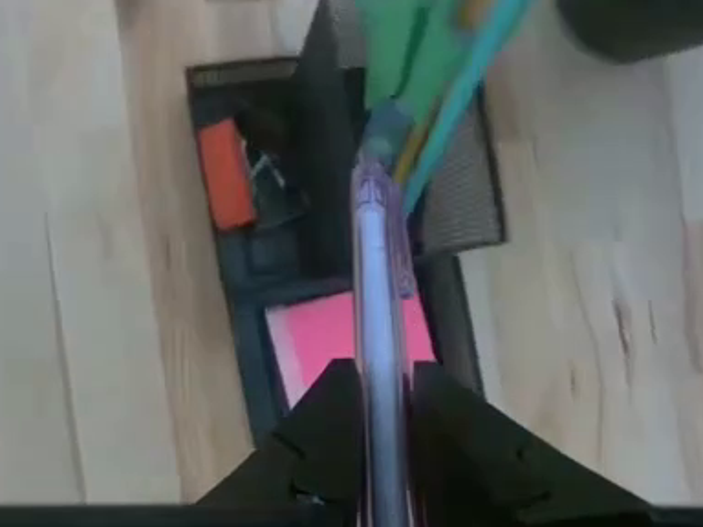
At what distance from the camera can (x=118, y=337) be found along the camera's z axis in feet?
0.926

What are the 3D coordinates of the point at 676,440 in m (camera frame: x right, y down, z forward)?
(0.192, 0.105, 0.354)

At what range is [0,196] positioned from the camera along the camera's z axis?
0.272 metres

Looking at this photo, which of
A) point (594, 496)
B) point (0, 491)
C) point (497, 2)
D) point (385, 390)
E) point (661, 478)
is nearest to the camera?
point (594, 496)

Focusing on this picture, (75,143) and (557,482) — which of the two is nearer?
(557,482)

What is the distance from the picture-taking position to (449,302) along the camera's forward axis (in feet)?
0.914

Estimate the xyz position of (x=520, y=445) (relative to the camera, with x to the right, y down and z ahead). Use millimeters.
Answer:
(21, 22, 73)

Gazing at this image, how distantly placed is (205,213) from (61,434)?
0.416 feet

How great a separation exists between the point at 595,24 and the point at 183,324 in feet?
0.879

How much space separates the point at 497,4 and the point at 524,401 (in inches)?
8.49

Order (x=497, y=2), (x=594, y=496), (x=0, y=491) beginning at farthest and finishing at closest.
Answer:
(x=0, y=491) → (x=497, y=2) → (x=594, y=496)

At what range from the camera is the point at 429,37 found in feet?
0.698

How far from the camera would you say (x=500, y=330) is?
1.082 ft

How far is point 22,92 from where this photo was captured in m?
0.276

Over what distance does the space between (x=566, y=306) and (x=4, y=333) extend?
293 mm

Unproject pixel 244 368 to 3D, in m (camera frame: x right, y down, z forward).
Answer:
(-0.053, 0.052, 0.292)

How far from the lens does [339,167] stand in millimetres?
249

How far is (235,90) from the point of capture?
11.38 inches

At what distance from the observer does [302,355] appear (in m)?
0.294

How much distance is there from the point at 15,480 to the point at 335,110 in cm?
22.4

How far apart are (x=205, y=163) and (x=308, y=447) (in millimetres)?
231

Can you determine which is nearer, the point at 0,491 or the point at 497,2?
the point at 497,2
